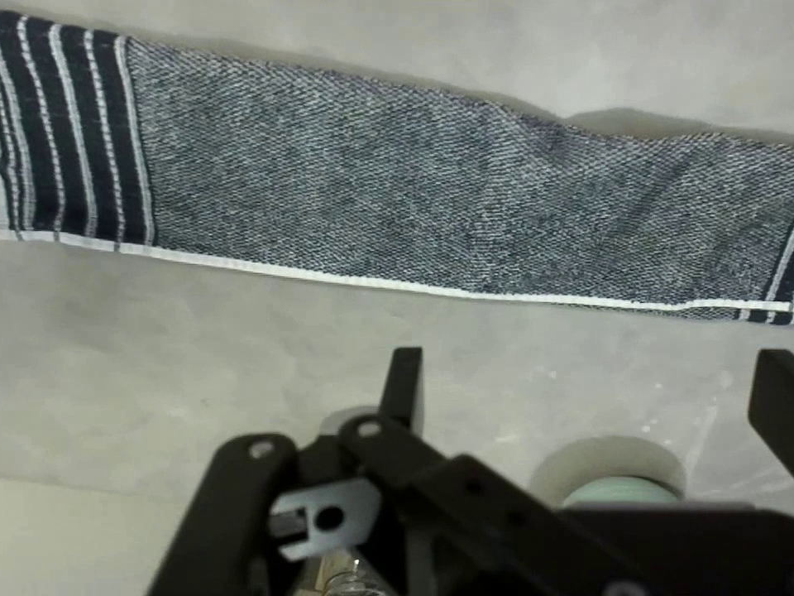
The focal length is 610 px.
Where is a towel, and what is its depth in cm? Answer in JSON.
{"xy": [164, 151], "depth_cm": 41.6}
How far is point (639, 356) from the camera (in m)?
0.526
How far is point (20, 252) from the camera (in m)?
0.482
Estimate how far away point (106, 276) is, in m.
0.492
